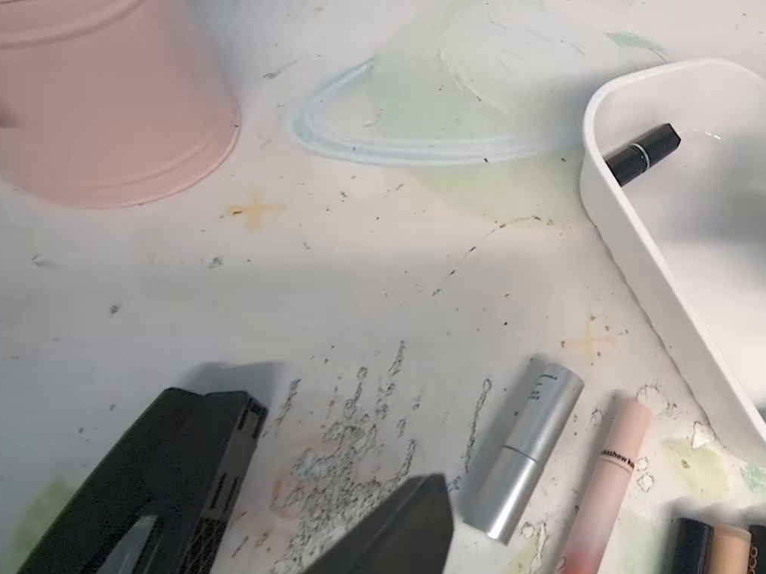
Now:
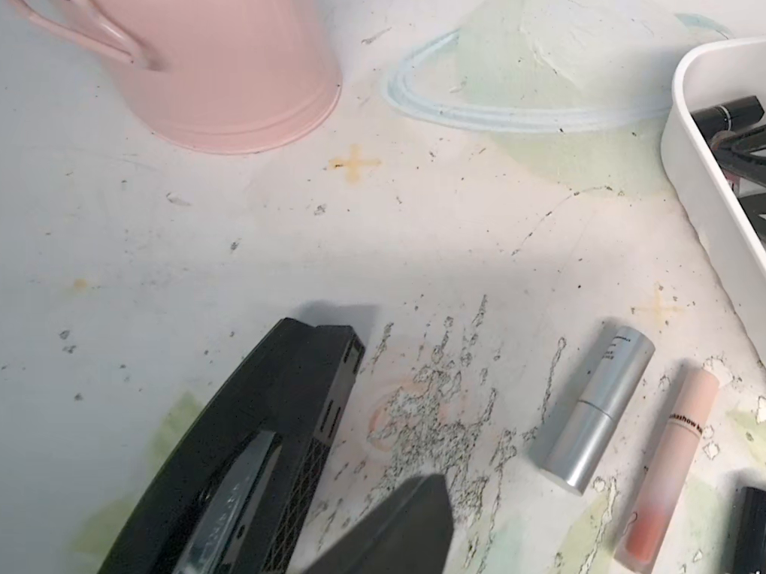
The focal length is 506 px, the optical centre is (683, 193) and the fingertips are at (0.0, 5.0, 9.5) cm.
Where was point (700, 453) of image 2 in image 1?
[633, 487]
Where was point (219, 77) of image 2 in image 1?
[84, 130]
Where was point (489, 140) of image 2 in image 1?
[407, 175]
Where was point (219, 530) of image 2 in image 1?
out of view
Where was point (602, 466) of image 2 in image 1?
[530, 511]
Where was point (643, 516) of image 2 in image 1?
[572, 559]
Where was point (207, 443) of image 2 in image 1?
[75, 537]
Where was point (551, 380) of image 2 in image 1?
[475, 426]
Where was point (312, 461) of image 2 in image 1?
[202, 542]
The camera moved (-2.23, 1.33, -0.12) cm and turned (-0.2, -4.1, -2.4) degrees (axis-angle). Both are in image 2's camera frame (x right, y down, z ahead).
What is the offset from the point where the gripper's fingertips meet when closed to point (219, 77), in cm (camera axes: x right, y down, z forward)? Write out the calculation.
In image 1: (84, 130)
Lens distortion: small
Without the rotation = (84, 130) rotated by (0.2, 4.1, 2.4) degrees = (167, 111)
Parallax in x = 167 - 219 = -52 px
Pixels from centre = 167 - 683 = -516 px
Depth = (focal length · move right - pixels from centre · move ahead) / parallax = (506 · (-2.23) - (-516) · (-0.12)) / (-52) = (-1128.38 - 61.92) / (-52) = -1190.3 / (-52) = 22.9 cm
Right of the camera ≈ -21.0 cm
Down from the camera ≈ -5.0 cm
Offset = (right, down, depth) - fingertips = (-21.0, -5.0, 22.9) - (0.0, 5.0, 9.5) = (-21.0, -10.0, 13.4) cm
Is that point where the fingertips would close? no
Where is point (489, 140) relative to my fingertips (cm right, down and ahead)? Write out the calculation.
In image 1: (407, 175)
Lens distortion: small
Without the rotation = (407, 175) rotated by (0.2, 4.1, 2.4) degrees = (453, 163)
Parallax in x = 453 - 489 = -36 px
Pixels from centre = 453 - 683 = -230 px
Depth = (focal length · move right - pixels from centre · move ahead) / parallax = (506 · (-2.23) - (-230) · (-0.12)) / (-36) = (-1128.38 - 27.6) / (-36) = -1155.98 / (-36) = 32.1 cm
Right of the camera ≈ -12.3 cm
Down from the camera ≈ -3.1 cm
Offset = (right, down, depth) - fingertips = (-12.3, -3.1, 32.1) - (0.0, 5.0, 9.5) = (-12.3, -8.1, 22.6) cm
Is that point where the fingertips would close? no
